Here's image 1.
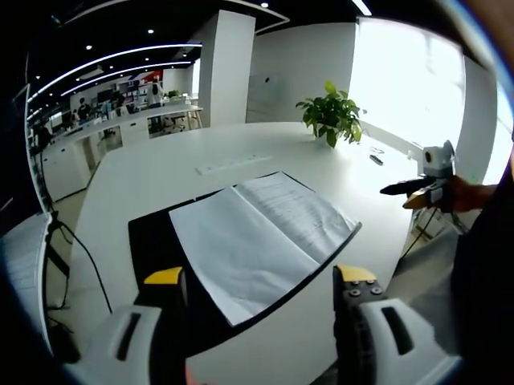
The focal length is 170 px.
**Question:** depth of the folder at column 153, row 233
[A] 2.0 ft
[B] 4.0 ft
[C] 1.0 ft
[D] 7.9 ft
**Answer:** C

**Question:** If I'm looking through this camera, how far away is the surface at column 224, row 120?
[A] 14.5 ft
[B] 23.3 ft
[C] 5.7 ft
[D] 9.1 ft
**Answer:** D

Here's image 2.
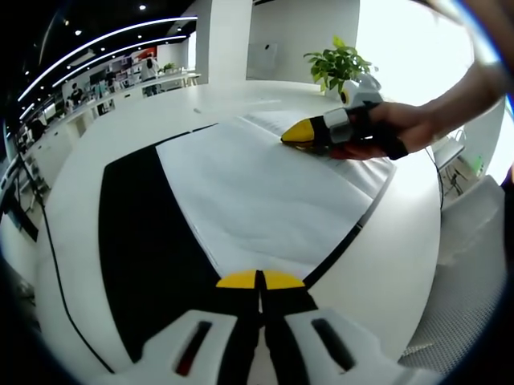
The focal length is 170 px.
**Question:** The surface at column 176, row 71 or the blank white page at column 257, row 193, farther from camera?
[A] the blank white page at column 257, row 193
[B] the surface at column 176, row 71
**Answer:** B

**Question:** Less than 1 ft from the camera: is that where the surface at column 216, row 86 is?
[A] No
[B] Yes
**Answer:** A

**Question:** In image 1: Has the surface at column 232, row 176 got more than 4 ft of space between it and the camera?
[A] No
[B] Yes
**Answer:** A

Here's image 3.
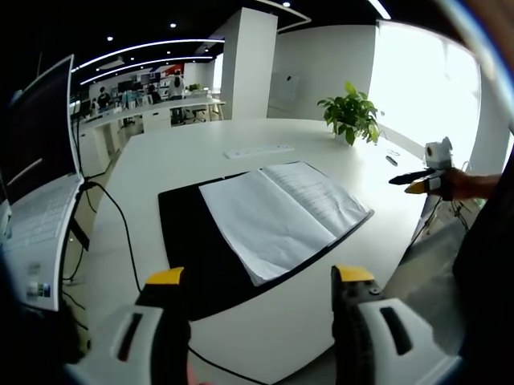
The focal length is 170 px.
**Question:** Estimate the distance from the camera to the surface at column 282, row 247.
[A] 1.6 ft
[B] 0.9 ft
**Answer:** B

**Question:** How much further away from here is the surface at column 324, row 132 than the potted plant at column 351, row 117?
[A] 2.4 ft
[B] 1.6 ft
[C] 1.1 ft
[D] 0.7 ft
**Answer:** C

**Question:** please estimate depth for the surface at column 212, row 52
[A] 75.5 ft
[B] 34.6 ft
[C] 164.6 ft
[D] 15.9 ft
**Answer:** D

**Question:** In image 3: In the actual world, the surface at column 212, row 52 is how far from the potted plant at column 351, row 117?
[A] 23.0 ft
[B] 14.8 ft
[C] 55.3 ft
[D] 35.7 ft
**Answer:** A

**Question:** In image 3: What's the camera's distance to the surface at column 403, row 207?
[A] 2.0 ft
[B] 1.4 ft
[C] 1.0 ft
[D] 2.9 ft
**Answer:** B

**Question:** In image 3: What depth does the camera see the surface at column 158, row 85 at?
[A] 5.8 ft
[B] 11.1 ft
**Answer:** B

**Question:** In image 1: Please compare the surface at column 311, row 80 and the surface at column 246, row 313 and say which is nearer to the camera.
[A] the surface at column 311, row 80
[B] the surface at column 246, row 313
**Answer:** B

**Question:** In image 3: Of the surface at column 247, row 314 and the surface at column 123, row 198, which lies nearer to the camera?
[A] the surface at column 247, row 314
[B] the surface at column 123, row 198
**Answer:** A

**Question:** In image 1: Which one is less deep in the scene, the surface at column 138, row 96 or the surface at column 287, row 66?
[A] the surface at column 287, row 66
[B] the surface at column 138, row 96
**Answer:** A

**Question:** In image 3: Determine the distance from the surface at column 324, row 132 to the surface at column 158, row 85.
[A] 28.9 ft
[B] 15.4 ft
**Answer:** B

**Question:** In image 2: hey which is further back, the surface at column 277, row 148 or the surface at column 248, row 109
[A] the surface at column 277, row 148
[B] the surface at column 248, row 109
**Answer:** B

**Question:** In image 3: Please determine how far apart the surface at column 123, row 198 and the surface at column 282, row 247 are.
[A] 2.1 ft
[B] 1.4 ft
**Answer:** B

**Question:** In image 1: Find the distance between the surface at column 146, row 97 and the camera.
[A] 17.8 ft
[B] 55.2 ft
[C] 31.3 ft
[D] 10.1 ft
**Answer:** D

